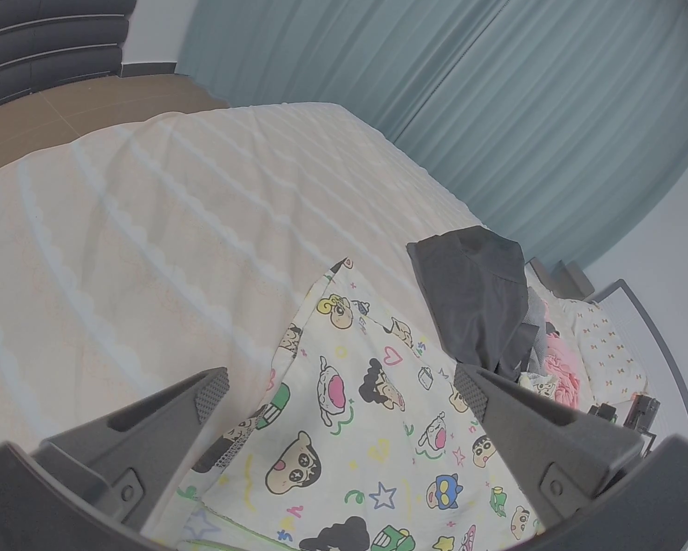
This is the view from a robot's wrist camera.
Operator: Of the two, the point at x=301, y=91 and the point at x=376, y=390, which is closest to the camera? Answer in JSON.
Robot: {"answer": "point at x=376, y=390"}
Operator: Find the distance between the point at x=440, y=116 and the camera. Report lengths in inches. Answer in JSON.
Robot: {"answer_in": 42.9}
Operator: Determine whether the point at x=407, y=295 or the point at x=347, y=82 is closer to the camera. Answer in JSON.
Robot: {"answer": "point at x=407, y=295"}
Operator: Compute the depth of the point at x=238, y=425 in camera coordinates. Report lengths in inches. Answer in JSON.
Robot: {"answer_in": 6.0}
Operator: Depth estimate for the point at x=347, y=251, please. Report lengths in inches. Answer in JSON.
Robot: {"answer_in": 13.6}
